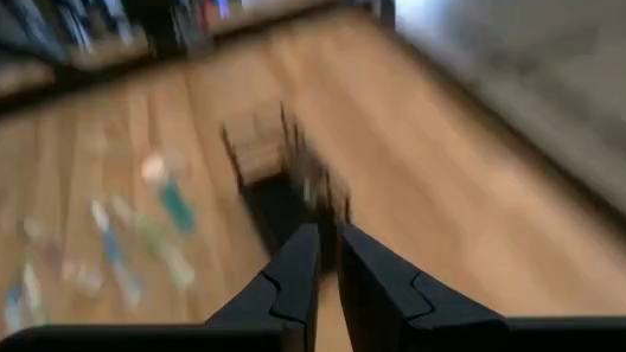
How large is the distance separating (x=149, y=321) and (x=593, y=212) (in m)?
0.451

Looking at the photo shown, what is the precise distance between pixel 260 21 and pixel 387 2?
0.241 metres

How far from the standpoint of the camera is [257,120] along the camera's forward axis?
55.7 centimetres

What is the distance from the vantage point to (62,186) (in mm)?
508

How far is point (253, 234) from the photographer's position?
0.423m

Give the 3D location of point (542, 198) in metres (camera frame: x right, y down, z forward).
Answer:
(0.240, 0.024, 0.412)

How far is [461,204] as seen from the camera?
1.376 ft

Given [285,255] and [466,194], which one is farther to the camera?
[466,194]

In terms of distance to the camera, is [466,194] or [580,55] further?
[580,55]

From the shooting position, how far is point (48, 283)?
15.97 inches

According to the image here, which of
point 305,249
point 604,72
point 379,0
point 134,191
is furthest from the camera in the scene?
point 604,72

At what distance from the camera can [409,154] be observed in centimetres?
47.7

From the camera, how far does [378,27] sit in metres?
0.694

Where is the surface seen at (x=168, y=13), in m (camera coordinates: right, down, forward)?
(-0.246, -0.277, 0.647)

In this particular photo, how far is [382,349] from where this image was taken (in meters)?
0.070

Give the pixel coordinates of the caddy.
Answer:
[329, 247]

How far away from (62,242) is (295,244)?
462 mm

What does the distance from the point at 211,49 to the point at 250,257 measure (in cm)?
45.1
